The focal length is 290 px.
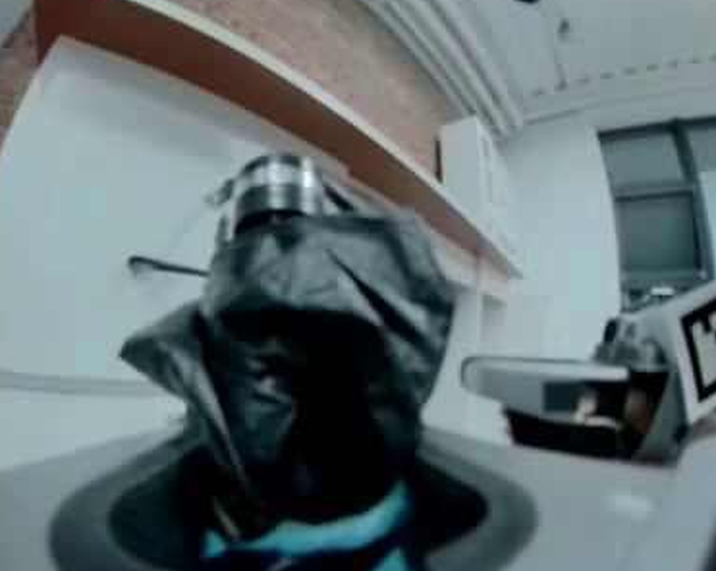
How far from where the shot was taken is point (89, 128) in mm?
134

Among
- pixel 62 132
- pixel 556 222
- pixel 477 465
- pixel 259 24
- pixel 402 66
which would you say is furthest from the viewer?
pixel 556 222

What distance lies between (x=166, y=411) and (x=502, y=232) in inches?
85.12

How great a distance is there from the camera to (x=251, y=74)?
194 mm

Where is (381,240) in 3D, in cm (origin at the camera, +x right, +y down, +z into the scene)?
(0.7, -1.3, 8.4)

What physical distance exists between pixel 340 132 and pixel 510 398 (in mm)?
275

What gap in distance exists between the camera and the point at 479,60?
190.4 cm

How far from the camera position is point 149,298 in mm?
172

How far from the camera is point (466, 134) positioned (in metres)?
1.707

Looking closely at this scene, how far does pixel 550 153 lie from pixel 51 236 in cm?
326.3

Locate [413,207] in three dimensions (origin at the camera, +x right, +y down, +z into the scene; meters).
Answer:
(0.091, -0.123, 0.459)

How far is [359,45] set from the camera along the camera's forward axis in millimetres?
1333

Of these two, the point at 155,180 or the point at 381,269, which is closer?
the point at 381,269

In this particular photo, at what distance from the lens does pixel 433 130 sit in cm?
193.5

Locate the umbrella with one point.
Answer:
(311, 348)

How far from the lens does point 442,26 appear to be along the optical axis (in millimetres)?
1630

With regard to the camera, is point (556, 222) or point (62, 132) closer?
point (62, 132)

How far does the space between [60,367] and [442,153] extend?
2058mm
